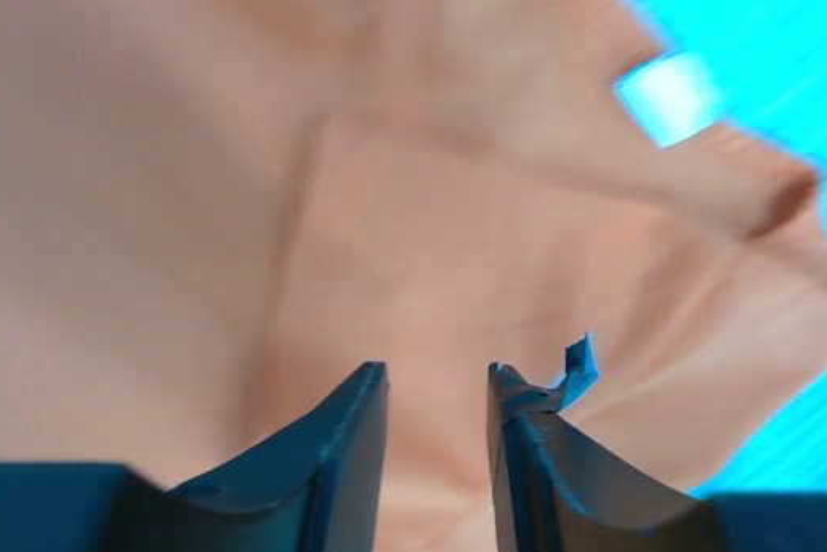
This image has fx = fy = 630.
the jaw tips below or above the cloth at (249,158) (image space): Below
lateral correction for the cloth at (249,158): Left
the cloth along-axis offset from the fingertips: 6.5 cm
